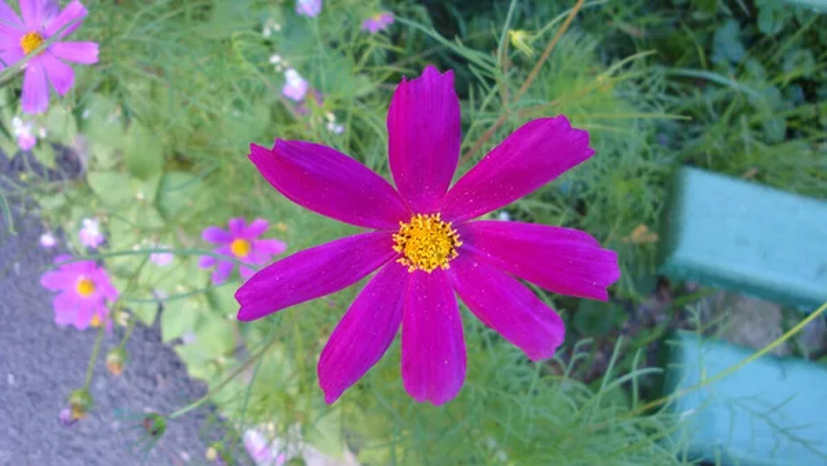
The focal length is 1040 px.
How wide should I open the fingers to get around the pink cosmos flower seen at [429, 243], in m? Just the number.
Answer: 0.08
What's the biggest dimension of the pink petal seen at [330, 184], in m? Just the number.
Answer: 0.04
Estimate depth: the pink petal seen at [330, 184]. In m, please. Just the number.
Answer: 0.21
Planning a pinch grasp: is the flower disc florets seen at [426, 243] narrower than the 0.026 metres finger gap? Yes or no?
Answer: yes
